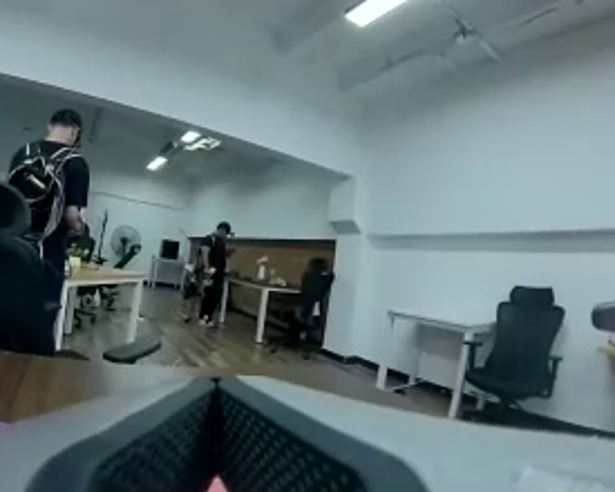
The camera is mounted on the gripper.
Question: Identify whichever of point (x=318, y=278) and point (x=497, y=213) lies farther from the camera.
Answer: point (x=318, y=278)

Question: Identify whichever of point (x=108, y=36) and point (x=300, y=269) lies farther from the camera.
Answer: point (x=300, y=269)

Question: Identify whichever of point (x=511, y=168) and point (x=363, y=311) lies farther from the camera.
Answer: point (x=363, y=311)

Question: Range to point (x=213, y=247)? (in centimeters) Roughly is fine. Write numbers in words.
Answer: four hundred thirty centimetres

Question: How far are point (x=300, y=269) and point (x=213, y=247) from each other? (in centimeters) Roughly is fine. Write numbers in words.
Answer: one hundred twenty-three centimetres

